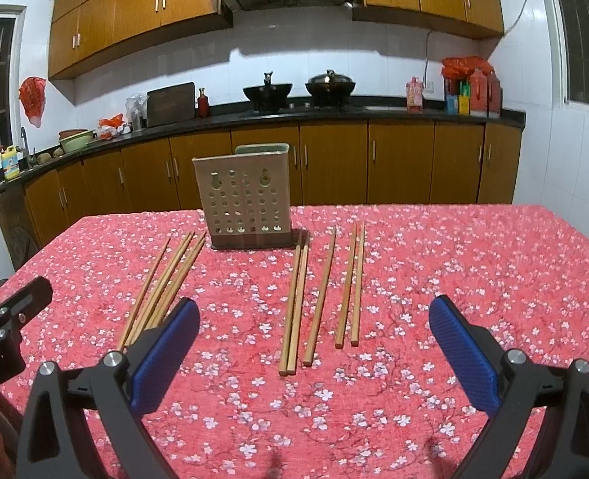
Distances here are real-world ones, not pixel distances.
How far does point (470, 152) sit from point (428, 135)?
1.096ft

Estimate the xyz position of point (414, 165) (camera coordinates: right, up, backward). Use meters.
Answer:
(0.711, 0.439, -1.496)

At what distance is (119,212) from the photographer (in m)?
1.644

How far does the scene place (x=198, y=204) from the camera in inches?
63.87

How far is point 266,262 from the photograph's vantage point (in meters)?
0.383

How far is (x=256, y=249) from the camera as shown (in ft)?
1.384

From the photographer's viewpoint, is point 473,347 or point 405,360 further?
point 405,360

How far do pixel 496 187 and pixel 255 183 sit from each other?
1887 millimetres

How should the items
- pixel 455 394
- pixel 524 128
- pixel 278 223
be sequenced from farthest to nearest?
1. pixel 524 128
2. pixel 278 223
3. pixel 455 394

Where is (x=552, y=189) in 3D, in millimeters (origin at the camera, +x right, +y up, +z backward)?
(1619, 291, -1146)

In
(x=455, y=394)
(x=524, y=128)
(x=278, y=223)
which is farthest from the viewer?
(x=524, y=128)

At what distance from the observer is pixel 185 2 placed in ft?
3.863

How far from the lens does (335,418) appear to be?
0.595 ft

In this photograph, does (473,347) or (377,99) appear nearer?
(473,347)

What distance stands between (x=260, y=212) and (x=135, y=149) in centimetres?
150.1

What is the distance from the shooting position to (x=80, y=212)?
1486mm

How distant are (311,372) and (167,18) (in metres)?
2.029

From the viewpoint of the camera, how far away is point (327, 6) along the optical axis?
1491mm

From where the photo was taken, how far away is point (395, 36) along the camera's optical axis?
1575 mm

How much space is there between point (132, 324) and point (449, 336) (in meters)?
0.319

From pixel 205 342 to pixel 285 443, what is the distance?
134 millimetres

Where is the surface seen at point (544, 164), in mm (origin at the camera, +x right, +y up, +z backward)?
(1611, 464, -1191)

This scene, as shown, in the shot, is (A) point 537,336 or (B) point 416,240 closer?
(A) point 537,336
